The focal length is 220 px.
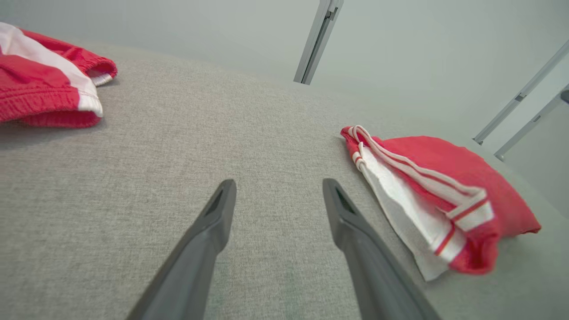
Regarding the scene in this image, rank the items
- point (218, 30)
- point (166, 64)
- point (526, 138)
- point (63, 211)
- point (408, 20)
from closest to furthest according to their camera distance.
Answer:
point (63, 211) < point (166, 64) < point (218, 30) < point (408, 20) < point (526, 138)

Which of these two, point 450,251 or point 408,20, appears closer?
point 450,251

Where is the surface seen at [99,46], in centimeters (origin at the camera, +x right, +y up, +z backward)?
(-27.8, 18.8, -31.6)

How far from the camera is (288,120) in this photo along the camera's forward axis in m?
0.28

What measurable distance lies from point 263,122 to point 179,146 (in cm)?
10.3

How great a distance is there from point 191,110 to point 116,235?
0.15 m

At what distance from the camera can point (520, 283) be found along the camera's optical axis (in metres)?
0.22

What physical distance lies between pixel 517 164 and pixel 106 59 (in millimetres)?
1447

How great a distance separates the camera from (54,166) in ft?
0.48

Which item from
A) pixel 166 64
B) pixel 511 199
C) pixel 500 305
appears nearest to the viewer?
pixel 500 305

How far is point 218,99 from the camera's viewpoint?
0.28 meters

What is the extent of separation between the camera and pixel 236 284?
0.14m

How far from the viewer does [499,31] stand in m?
0.75

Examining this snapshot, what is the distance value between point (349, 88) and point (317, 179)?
715 mm

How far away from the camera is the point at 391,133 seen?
14.25 inches

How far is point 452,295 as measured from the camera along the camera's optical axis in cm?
18.3

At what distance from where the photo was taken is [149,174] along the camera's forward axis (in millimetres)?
166

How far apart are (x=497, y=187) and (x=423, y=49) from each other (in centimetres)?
73.4

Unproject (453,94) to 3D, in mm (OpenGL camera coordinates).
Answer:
(734, 325, -915)

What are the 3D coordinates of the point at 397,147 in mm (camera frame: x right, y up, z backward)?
(138, 27, -263)

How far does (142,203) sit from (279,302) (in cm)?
11.4

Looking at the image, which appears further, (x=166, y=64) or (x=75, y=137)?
(x=166, y=64)
